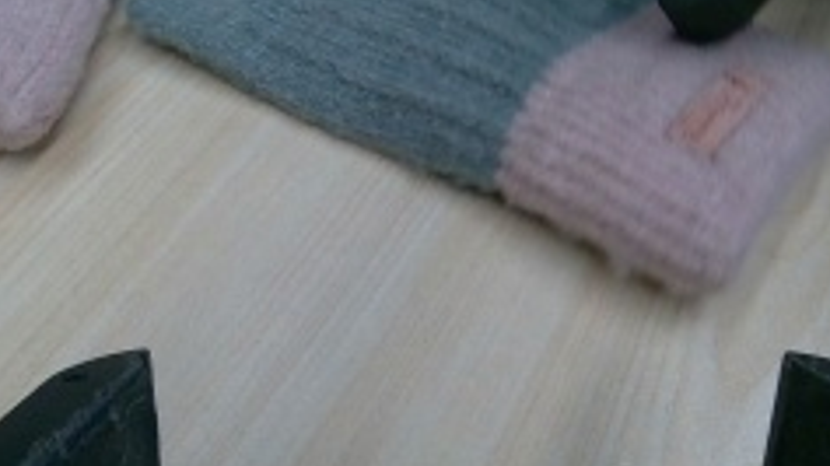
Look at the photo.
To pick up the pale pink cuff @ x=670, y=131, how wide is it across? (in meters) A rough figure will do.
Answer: 0.06 m.
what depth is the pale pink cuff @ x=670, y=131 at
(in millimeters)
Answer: 160 mm.
